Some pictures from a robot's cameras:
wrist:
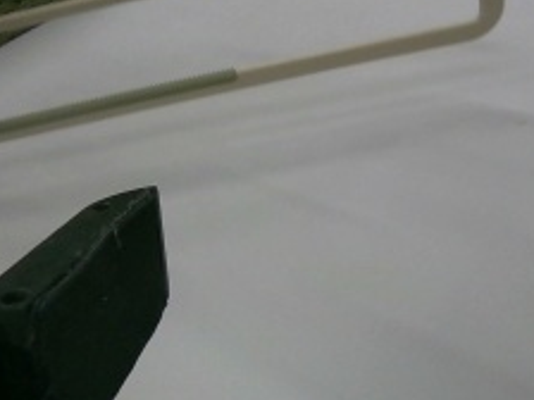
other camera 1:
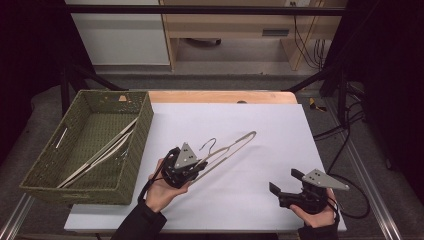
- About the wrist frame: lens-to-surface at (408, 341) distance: 0.187 metres.
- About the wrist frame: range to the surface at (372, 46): 0.320 metres.
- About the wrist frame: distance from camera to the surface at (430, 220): 0.222 metres.
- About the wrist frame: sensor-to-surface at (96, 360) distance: 0.077 metres.
